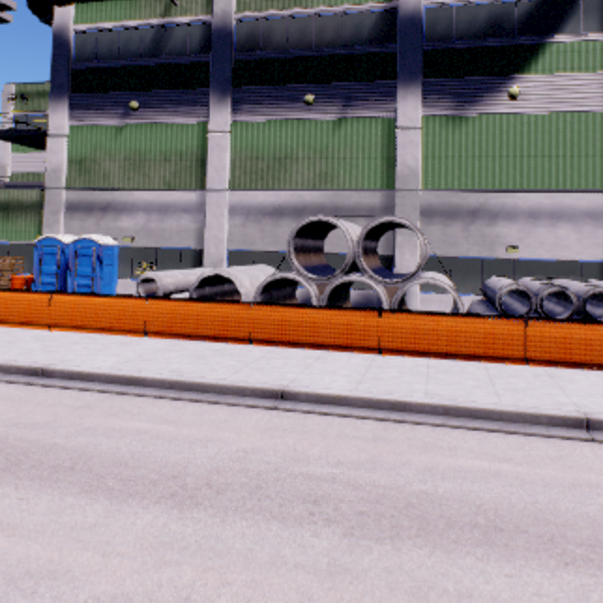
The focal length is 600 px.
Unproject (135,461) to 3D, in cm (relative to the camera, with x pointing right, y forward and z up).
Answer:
(-216, 807, -202)

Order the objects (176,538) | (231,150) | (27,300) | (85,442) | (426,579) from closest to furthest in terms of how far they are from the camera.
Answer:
(426,579), (176,538), (85,442), (27,300), (231,150)

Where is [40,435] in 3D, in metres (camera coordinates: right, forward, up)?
(-3.81, 8.93, -1.89)

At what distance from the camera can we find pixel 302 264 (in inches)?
753

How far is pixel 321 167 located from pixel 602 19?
11916 mm

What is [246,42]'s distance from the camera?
24618 millimetres

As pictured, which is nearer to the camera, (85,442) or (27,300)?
(85,442)

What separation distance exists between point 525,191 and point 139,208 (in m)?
16.1

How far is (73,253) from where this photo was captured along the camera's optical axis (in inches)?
974

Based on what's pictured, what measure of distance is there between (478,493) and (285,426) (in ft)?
10.9

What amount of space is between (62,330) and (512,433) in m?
12.4

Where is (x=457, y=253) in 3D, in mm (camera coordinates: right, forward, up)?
(6036, 23452, 1976)

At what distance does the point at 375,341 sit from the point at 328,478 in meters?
7.52

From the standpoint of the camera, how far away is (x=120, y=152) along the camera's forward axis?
85.9 feet

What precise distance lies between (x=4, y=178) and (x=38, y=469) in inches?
1750

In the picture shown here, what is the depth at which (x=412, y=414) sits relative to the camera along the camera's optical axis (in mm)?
10589

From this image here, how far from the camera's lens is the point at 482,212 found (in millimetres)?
23115

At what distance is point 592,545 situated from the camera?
21.0ft

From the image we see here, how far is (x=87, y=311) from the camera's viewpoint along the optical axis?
1676 cm

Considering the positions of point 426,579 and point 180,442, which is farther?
point 180,442

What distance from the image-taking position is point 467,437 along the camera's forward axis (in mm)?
9717

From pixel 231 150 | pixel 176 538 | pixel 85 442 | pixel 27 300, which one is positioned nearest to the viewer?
pixel 176 538
